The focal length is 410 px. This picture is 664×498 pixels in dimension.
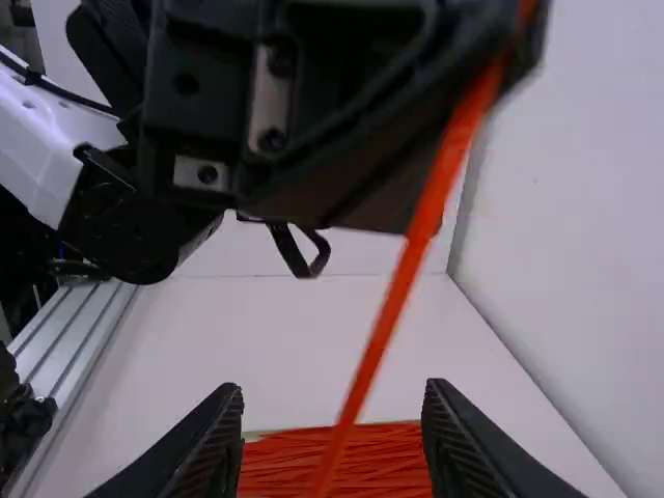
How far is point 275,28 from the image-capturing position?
0.101 metres

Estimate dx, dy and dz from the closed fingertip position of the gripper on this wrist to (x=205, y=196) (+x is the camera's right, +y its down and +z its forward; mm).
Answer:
(-40, -52, 30)

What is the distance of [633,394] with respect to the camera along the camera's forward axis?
1.623 feet

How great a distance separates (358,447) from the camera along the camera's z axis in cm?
49.4

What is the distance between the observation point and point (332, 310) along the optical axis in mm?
776

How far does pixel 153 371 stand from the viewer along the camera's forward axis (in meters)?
0.595

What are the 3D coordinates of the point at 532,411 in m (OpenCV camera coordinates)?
(0.288, 0.228, 0.583)

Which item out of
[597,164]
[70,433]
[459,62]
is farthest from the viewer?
[597,164]

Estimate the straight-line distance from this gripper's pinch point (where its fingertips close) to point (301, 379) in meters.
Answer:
0.534

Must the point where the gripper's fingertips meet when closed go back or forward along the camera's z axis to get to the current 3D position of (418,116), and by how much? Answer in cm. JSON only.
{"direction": "back", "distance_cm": 2.3}

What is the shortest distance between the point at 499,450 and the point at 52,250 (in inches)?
78.22

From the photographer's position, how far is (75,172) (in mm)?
189

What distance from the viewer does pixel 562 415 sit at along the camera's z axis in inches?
23.92

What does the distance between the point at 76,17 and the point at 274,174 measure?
15.9 centimetres

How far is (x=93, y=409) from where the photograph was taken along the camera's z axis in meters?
0.525

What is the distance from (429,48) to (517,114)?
30.46 inches

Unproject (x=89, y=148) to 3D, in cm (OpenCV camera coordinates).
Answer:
(-11.8, -5.1, 19.5)

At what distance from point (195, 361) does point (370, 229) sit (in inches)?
22.61

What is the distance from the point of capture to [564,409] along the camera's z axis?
604 millimetres

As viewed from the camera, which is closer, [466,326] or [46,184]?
[46,184]

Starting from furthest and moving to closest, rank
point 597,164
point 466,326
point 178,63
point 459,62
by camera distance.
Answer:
point 466,326 > point 597,164 > point 178,63 > point 459,62

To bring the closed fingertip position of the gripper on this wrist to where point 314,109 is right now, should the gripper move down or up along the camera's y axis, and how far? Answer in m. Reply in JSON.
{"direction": "up", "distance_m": 0.071}

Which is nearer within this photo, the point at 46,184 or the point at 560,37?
the point at 46,184

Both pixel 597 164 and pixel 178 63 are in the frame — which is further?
pixel 597 164

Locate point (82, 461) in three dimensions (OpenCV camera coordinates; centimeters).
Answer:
(-28.6, 23.7, 45.9)

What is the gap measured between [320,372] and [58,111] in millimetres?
501

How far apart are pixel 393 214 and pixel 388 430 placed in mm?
476
